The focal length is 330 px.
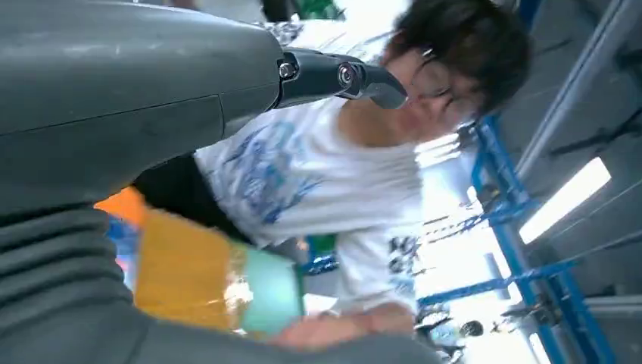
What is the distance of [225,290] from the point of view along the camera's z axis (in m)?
0.45

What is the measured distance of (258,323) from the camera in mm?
492

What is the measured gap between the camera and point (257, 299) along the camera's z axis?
1.665ft
